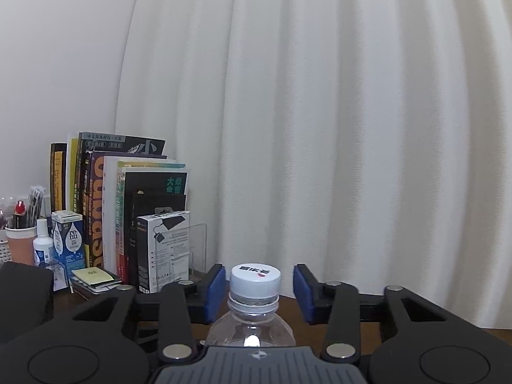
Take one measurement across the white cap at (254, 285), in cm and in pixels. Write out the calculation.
True size ~ 2.7 cm
Edge pixels: (253, 313), (256, 263)
Size in the image = sqrt((256 - 253)**2 + (313 - 263)**2) = 50 px
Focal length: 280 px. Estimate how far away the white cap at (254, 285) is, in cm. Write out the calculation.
Depth = focal length * true size / size in the image = 280 * 2.7 / 50 = 15.1 cm
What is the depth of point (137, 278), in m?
0.439
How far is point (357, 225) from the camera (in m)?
0.472
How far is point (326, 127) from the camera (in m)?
0.506
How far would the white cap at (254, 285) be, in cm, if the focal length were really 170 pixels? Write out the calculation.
Depth = focal length * true size / size in the image = 170 * 2.7 / 50 = 9.2 cm
